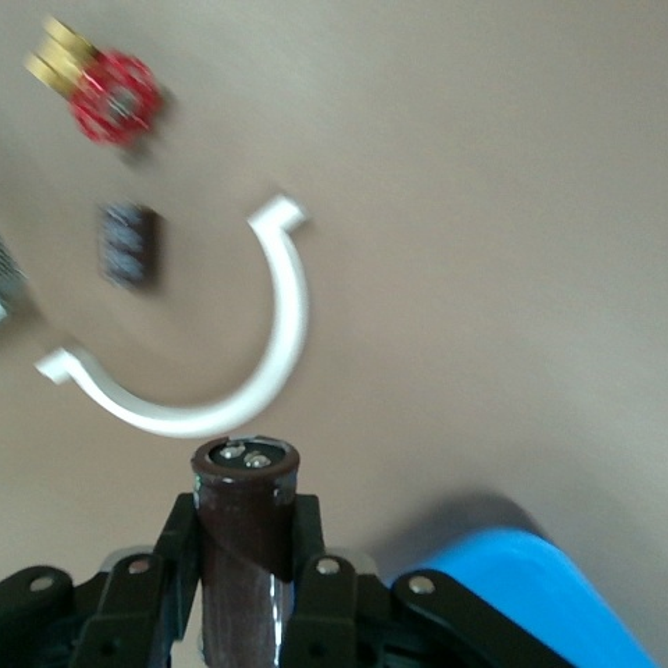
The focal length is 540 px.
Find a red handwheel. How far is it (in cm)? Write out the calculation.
Position in the image: (116, 98)
Endpoints: (96, 140), (137, 58)
Apparent size = √((137 − 96)² + (140 − 58)²) = 92 px
True size ≈ 5.0 cm
Distance = focal length × true size / apparent size = 540 × 5.0 / 92 = 29.3 cm
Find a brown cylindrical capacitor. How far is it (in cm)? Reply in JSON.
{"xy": [245, 476], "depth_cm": 14.4}
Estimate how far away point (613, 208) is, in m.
0.28
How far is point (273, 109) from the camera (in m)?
0.31
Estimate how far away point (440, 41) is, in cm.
28.5
